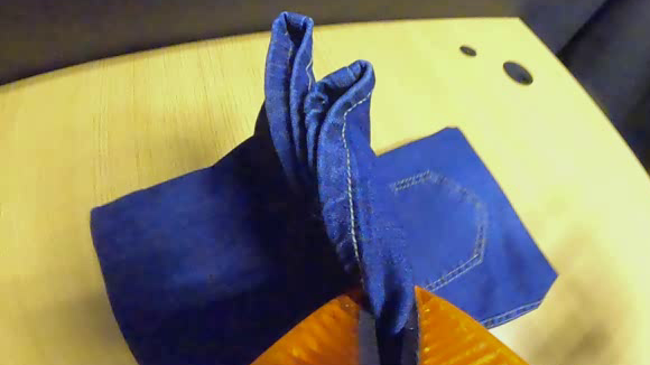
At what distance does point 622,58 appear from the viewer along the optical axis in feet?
1.362

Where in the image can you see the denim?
(322, 133)

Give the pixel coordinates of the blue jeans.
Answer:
[451, 223]

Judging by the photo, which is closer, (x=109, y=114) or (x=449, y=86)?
(x=109, y=114)

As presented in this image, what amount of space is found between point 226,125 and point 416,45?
7.67 inches

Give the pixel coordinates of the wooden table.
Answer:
(47,168)

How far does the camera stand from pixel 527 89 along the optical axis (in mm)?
306

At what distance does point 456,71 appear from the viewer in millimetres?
297

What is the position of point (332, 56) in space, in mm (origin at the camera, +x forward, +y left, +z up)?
(280, -4, 118)

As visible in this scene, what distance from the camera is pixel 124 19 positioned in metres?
0.210

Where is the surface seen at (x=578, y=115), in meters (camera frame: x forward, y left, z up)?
(0.305, -0.268, 0.073)

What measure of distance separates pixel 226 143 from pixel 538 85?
1.020 feet

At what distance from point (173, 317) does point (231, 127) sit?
0.469ft

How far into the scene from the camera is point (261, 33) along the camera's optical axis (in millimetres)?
278

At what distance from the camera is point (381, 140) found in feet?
0.826

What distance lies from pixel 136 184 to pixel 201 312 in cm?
9.6

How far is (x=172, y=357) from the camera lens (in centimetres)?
16.6

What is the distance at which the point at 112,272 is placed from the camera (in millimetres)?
182

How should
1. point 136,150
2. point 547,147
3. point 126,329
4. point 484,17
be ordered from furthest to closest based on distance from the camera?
point 484,17 > point 547,147 > point 136,150 > point 126,329

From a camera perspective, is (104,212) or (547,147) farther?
(547,147)
